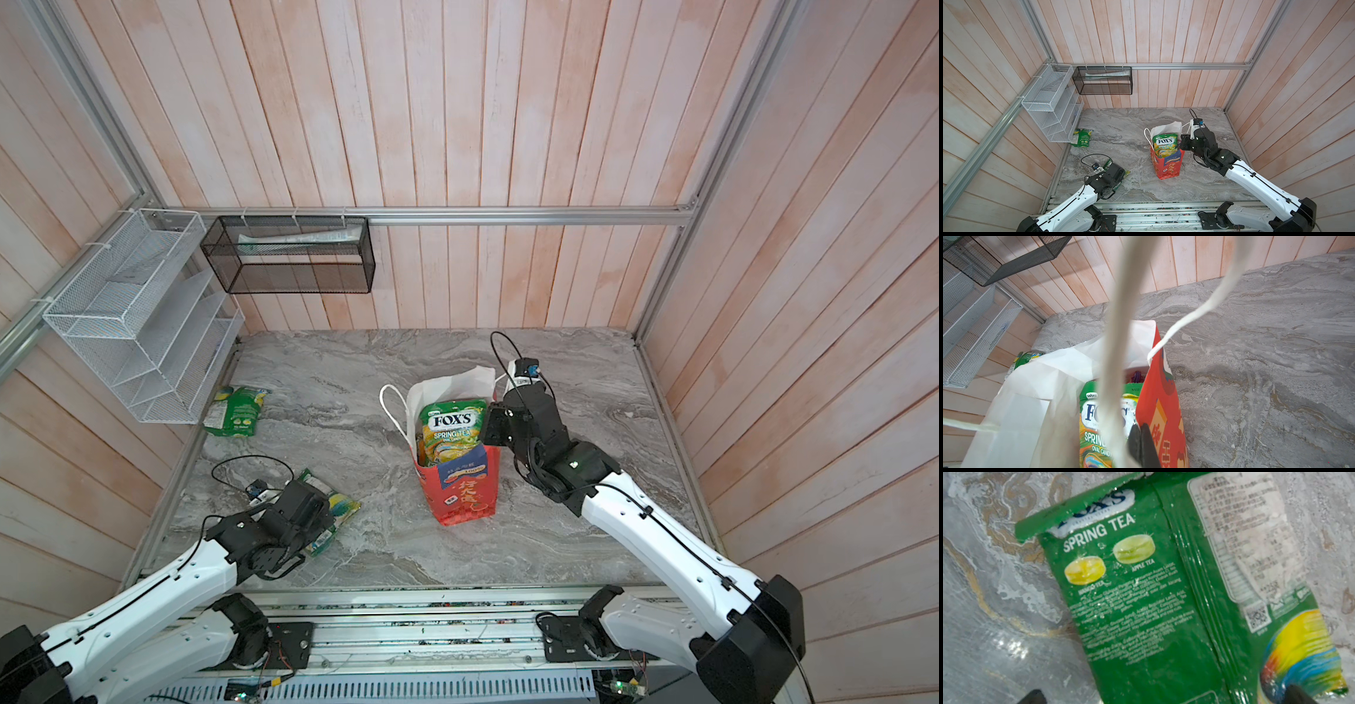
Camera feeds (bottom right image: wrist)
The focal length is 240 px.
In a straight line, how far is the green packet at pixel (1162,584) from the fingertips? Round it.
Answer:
about 4 cm
